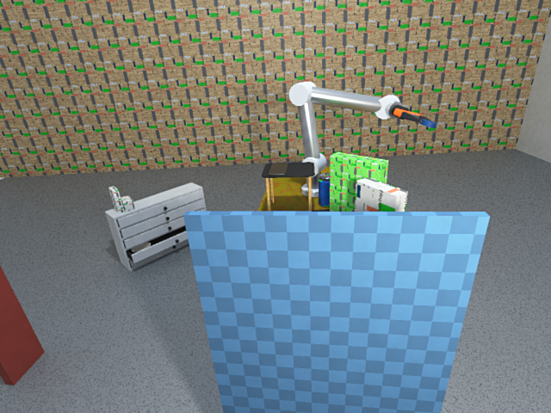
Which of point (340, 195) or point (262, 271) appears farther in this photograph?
point (340, 195)

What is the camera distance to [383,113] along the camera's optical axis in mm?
1499

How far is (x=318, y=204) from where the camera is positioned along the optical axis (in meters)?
1.551

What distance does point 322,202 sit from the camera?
1510mm

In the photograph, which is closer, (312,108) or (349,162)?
(349,162)

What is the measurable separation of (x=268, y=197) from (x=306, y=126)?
1.280 feet

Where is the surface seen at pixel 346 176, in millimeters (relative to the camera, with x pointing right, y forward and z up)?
(289, 1308, 121)

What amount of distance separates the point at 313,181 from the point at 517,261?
5.386ft

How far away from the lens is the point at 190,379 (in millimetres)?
1530

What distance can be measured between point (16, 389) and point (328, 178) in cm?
178.1

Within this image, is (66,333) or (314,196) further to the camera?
(66,333)

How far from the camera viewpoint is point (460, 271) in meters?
0.697

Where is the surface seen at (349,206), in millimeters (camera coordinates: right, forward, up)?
(312, 1348, 2)

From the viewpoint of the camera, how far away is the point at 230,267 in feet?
2.524

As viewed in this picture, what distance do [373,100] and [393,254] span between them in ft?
3.298

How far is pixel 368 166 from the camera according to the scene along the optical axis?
1.226m

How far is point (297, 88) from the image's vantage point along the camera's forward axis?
56.89 inches
